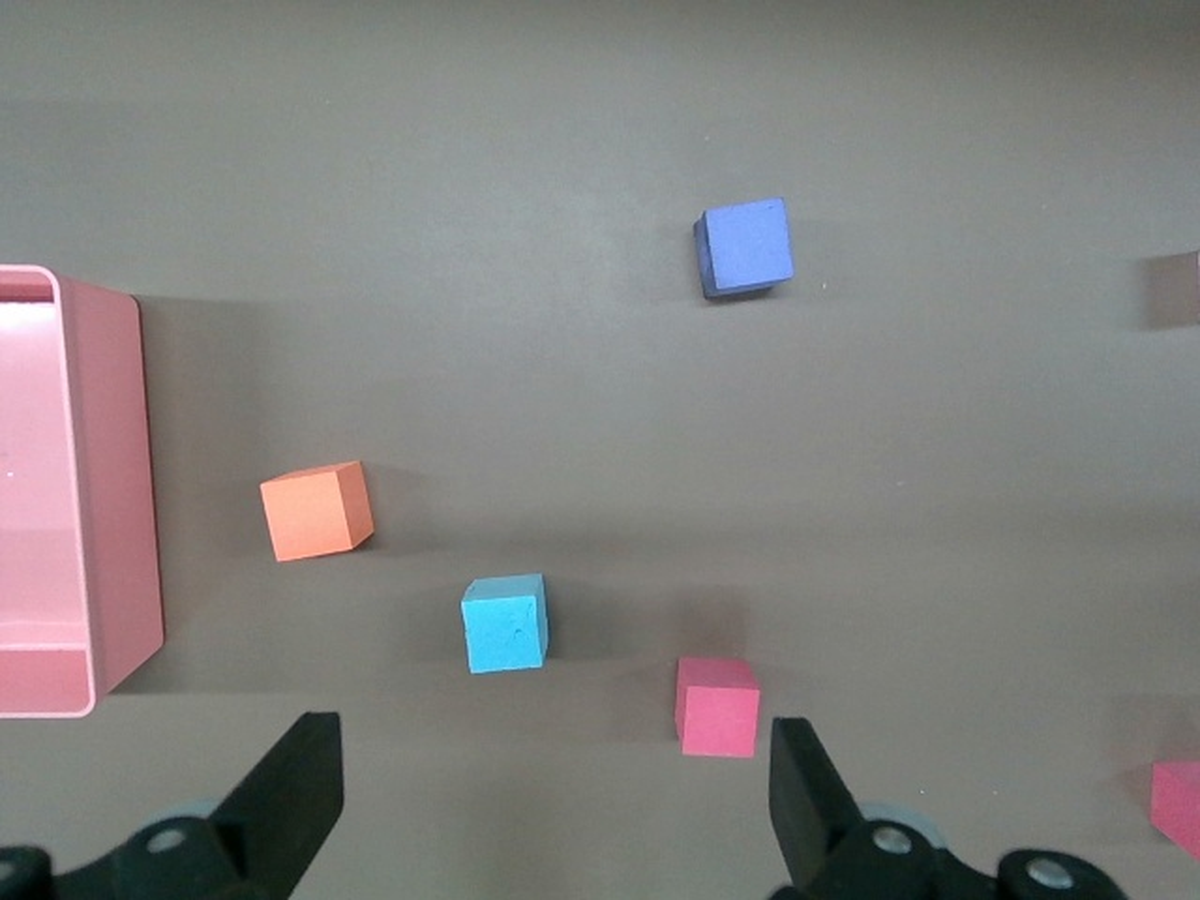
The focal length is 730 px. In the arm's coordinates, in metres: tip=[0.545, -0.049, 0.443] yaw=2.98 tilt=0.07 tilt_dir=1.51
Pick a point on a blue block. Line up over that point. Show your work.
Blue block: pixel (507, 623)
Spot straight below the gripper: (590, 450)
Error right in the image: about -0.066 m
Error up in the image: about -0.125 m
Image right, in the arm's axes = (cos(yaw), sin(yaw)) = (cos(2.98), sin(2.98)) = (-0.987, 0.161)
Image up, in the arm's axes = (-sin(yaw), cos(yaw)) = (-0.161, -0.987)
Move = error right * image right + error up * image up = -0.066 * (-0.987, 0.161) + (-0.125) * (-0.161, -0.987) = (0.085, 0.113) m
Target = tip + move = (0.545, -0.049) + (0.085, 0.113) = (0.630, 0.064) m
Distance to move = sqrt(0.085^2 + 0.113^2) = 0.141 m
Lined up to begin with (within 0.02 m)? 0.141 >= 0.02, so no
